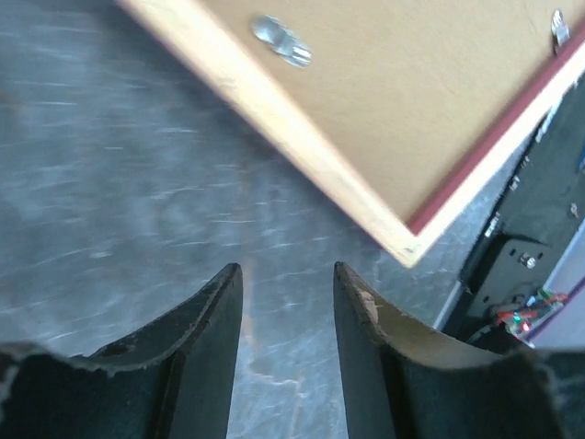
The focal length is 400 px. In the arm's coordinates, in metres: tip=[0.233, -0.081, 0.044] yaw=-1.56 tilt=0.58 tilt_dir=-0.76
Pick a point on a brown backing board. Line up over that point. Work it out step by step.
Brown backing board: pixel (424, 64)
Where the gripper would land: (250, 226)
Error right in the picture ≈ 0.081 m
Error up in the picture ≈ 0.066 m
Picture right, in the arm's axes = (cos(yaw), sin(yaw)) = (cos(-1.56), sin(-1.56)) = (0.011, -1.000)
Picture up, in the arm's axes = (-sin(yaw), cos(yaw)) = (1.000, 0.011)
Move = error right * picture right + error up * picture up = 0.081 * (0.011, -1.000) + 0.066 * (1.000, 0.011) = (0.067, -0.080) m
Target = tip + move = (0.233, -0.081) + (0.067, -0.080) = (0.300, -0.161) m
Distance to move = sqrt(0.067^2 + (-0.080)^2) = 0.104 m
Already lined up (within 0.02 m)? 0.104 >= 0.02, so no
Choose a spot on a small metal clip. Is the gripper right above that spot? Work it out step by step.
Small metal clip: pixel (269, 31)
Where the gripper would land: (250, 226)
Error right in the picture ≈ 0.007 m
Error up in the picture ≈ 0.080 m
Picture right, in the arm's axes = (cos(yaw), sin(yaw)) = (cos(-1.56), sin(-1.56)) = (0.011, -1.000)
Picture up, in the arm's axes = (-sin(yaw), cos(yaw)) = (1.000, 0.011)
Move = error right * picture right + error up * picture up = 0.007 * (0.011, -1.000) + 0.080 * (1.000, 0.011) = (0.080, -0.006) m
Target = tip + move = (0.233, -0.081) + (0.080, -0.006) = (0.313, -0.087) m
Distance to move = sqrt(0.080^2 + (-0.006)^2) = 0.080 m
Lined up (within 0.02 m)? 0.080 >= 0.02, so no
